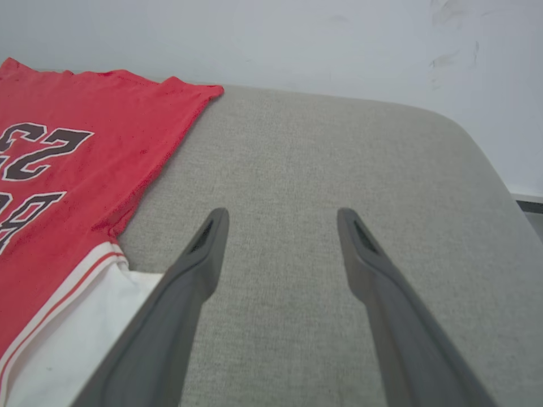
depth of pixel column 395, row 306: 6.8 centimetres
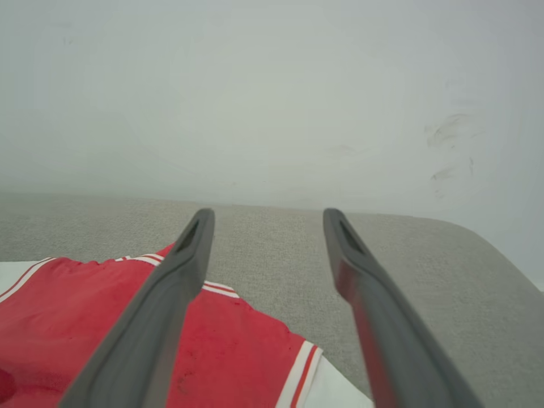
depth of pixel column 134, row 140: 57.6 centimetres
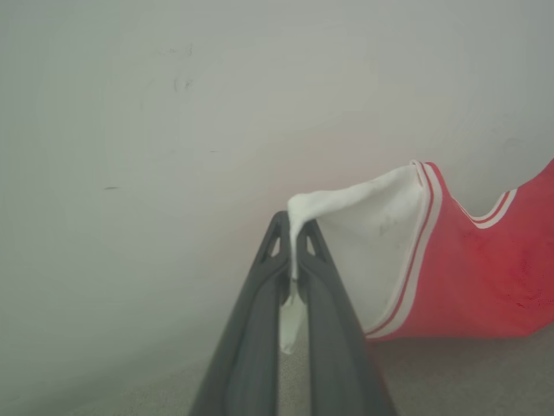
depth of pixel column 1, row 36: 25.9 centimetres
